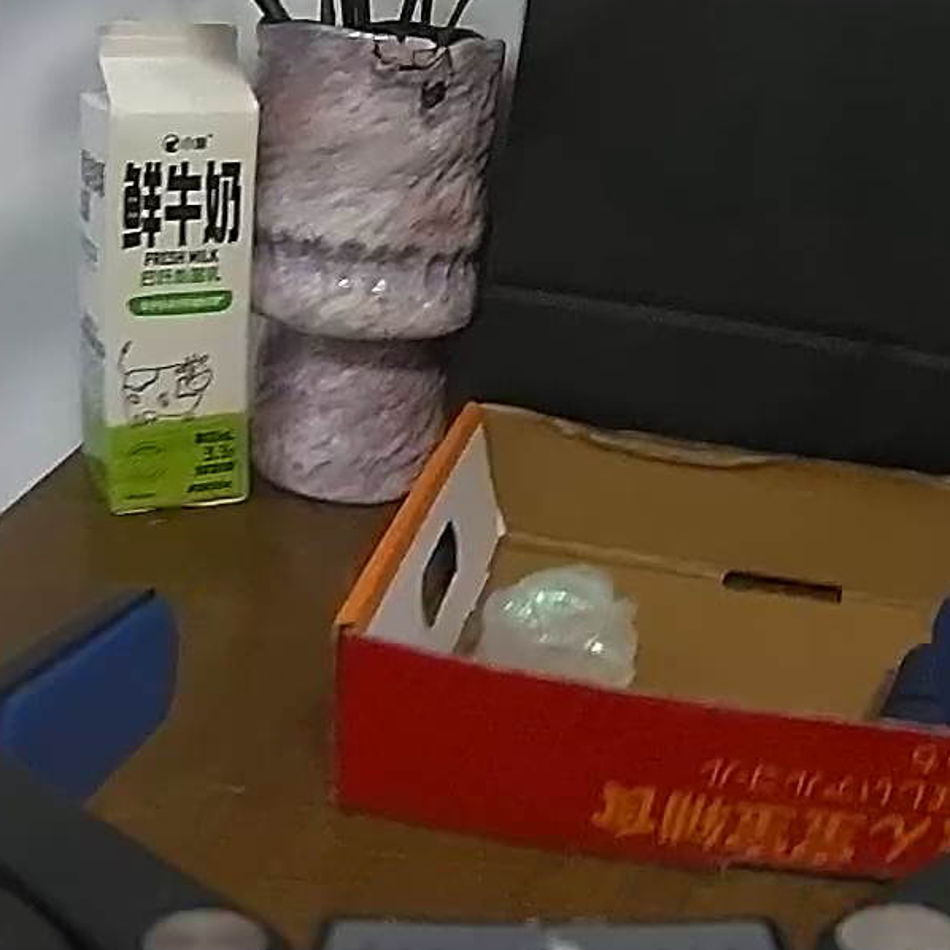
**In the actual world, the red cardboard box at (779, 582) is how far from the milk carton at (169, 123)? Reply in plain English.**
They're about 36.9 cm apart.

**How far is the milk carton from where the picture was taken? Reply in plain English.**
Looks like 52.0 cm.

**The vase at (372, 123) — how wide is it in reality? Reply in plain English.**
Just about 11.0 cm.

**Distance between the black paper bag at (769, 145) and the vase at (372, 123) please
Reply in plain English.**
roughly 18.7 cm

